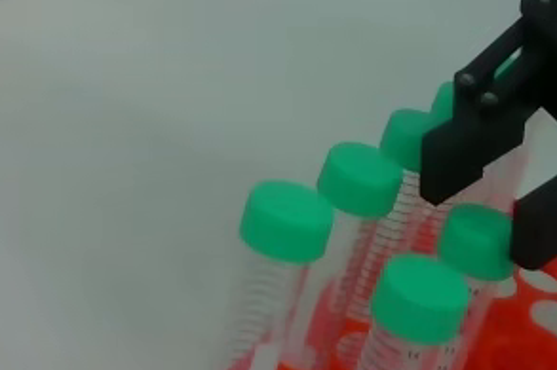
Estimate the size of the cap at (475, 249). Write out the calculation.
Actual size ≈ 2.0 cm
Opposite edges: (475, 203), (475, 279)
Apparent size = 279 − 203 = 76 px
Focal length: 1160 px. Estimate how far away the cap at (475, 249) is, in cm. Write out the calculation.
Depth = focal length × actual size ÷ apparent size = 1160 × 2.0 ÷ 76 = 30.5 cm
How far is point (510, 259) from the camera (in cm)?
29.0
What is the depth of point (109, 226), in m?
0.454
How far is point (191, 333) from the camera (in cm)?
41.3
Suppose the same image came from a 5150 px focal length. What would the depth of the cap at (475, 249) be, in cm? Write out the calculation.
Depth = focal length × actual size ÷ apparent size = 5150 × 2.0 ÷ 76 = 135.5 cm
